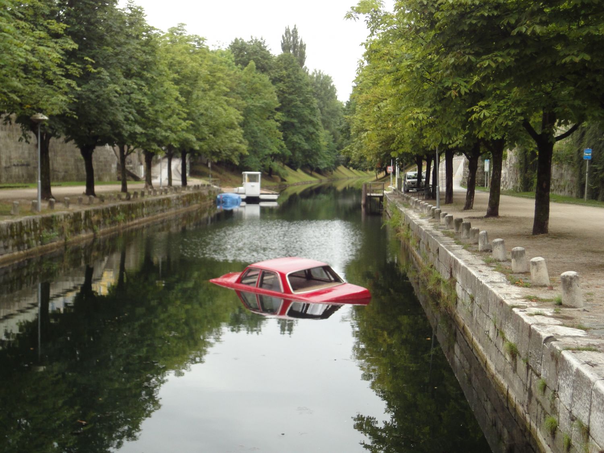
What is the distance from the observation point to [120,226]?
33.2m

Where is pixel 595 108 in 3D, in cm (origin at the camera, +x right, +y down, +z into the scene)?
(635, -255, 1477)

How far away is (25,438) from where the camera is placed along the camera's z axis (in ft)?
29.6

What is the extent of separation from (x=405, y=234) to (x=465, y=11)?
54.4 ft

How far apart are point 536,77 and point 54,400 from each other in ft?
35.7

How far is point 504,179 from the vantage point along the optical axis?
57.6m

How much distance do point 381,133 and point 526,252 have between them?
1906 centimetres

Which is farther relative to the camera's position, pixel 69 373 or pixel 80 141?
pixel 80 141

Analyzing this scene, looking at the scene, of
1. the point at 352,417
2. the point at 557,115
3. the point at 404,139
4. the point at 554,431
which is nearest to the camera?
the point at 554,431

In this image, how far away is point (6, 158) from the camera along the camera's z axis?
4516 centimetres

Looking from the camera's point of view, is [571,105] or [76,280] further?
[76,280]

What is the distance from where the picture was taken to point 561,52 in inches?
496

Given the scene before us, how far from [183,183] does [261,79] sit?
2662cm

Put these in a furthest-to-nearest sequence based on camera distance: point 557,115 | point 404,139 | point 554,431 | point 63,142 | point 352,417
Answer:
1. point 63,142
2. point 404,139
3. point 557,115
4. point 352,417
5. point 554,431

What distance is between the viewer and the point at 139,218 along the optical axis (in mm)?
36500

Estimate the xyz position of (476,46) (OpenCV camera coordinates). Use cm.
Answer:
(348, -359, 1365)

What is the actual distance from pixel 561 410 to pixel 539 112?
1335 centimetres

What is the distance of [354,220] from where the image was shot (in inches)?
1613

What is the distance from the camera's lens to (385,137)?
38.8 meters

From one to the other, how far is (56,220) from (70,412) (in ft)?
56.3

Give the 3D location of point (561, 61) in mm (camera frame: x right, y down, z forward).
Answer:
(4859, -3104, 12797)

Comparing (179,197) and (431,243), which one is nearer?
(431,243)

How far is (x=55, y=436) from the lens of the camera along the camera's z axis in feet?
29.8
